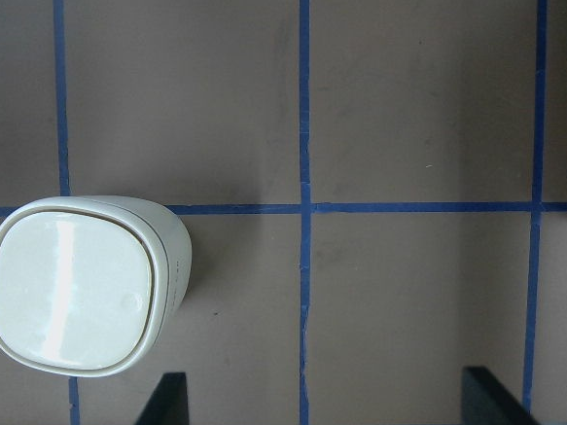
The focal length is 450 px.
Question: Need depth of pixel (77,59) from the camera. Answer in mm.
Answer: 445

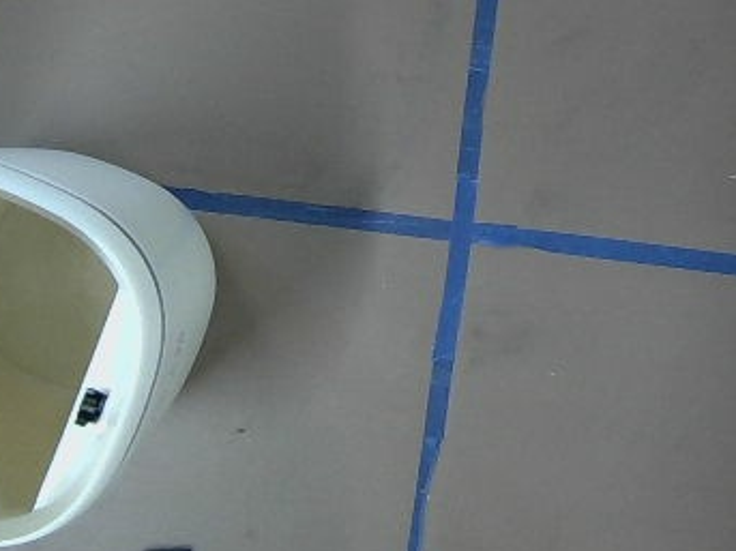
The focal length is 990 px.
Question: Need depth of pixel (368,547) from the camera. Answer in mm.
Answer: 496

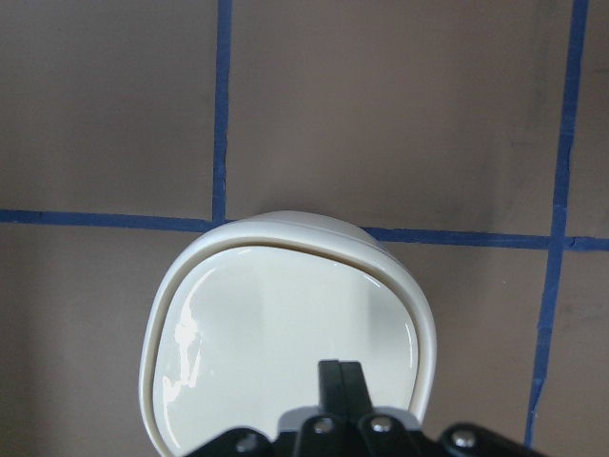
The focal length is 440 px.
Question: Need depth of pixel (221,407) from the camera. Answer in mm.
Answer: 196

